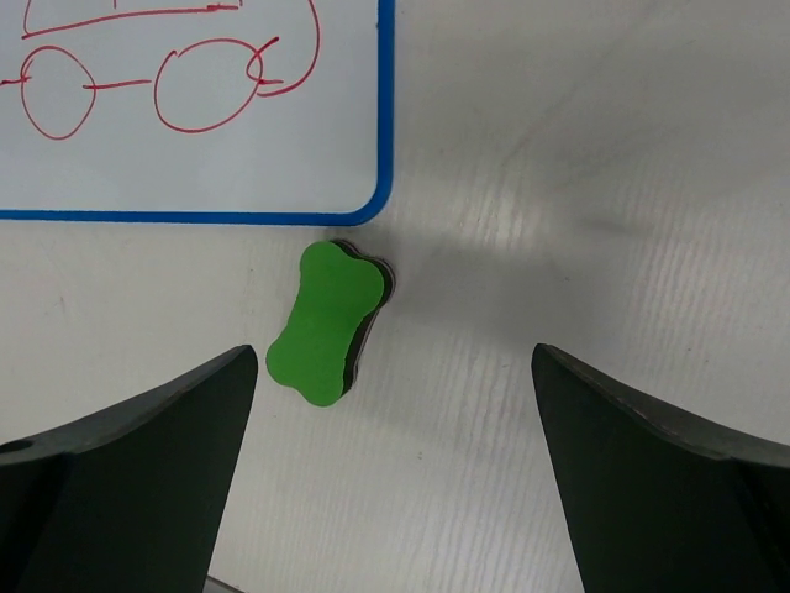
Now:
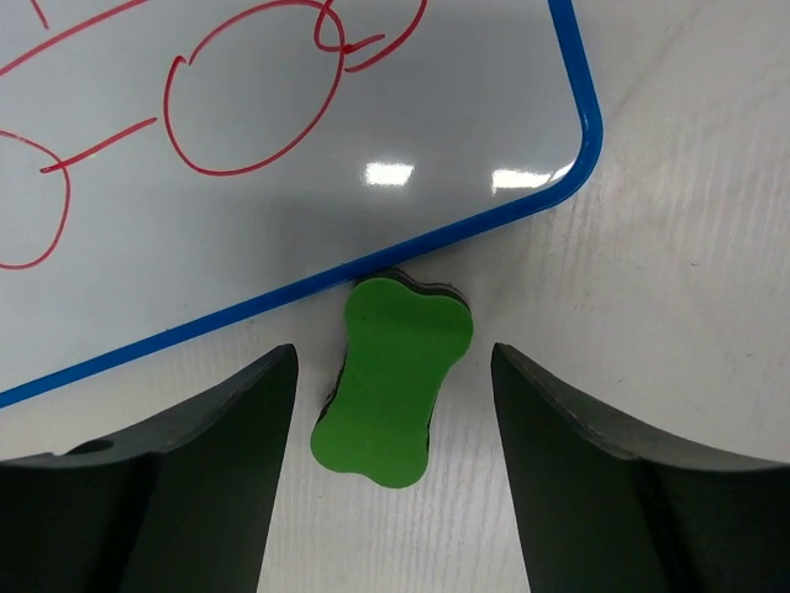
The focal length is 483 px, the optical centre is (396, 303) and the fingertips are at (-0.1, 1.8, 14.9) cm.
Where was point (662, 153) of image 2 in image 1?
[545, 189]
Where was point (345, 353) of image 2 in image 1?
[297, 294]
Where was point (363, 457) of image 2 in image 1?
[298, 377]
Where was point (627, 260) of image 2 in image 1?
[517, 266]
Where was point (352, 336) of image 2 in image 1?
[302, 281]
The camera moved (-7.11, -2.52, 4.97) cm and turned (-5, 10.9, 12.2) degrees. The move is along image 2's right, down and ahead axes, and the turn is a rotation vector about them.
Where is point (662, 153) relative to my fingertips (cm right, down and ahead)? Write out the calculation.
In image 1: (545, 189)
Lens distortion: small
Without the rotation = (545, 189) rotated by (5, -10.9, -12.2) degrees = (421, 129)
Parallax in x = 421 − 662 = -241 px
Pixels from centre = 421 − 396 = 25 px
Depth = (focal length × move right − pixels from centre × move ahead) / parallax = (483 × (-7.11) − 25 × 4.97) / (-241) = (-3434.13 − 124.25) / (-241) = -3558.38 / (-241) = 14.8 cm
Right of the camera = (x − centre x) × depth / focal length = (662 − 396) × 14.8 / 483 = 8.2 cm
Down from the camera = (y − centre y) × depth / focal length = (153 − 303) × 14.8 / 483 = -4.6 cm
From the fingertips = (right, down, depth) − fingertips = (8.2, -4.6, 14.8) − (-0.1, 1.8, 14.9) = (8.3, -6.4, -0.1) cm
Between the fingers? no
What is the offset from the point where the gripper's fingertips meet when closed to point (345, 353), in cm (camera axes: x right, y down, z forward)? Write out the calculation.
In image 1: (297, 294)
Lens distortion: small
Without the rotation = (297, 294) rotated by (5, -10.9, -12.2) degrees = (192, 283)
Parallax in x = 192 − 345 = -153 px
Pixels from centre = 192 − 396 = -204 px
Depth = (focal length × move right − pixels from centre × move ahead) / parallax = (483 × (-7.11) − (-204) × 4.97) / (-153) = (-3434.13 − (-1013.88)) / (-153) = -2420.25 / (-153) = 15.8 cm
Right of the camera = (x − centre x) × depth / focal length = (345 − 396) × 15.8 / 483 = -1.7 cm
Down from the camera = (y − centre y) × depth / focal length = (353 − 303) × 15.8 / 483 = 1.6 cm
From the fingertips = (right, down, depth) − fingertips = (-1.7, 1.6, 15.8) − (-0.1, 1.8, 14.9) = (-1.6, -0.2, 0.9) cm
Between the fingers? maybe
